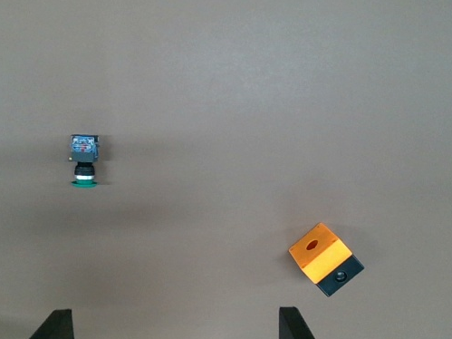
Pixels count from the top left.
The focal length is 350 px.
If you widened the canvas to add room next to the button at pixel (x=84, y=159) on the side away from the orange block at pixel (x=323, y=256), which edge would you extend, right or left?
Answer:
left
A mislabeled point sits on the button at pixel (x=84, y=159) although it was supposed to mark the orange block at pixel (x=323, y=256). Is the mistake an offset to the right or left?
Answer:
left
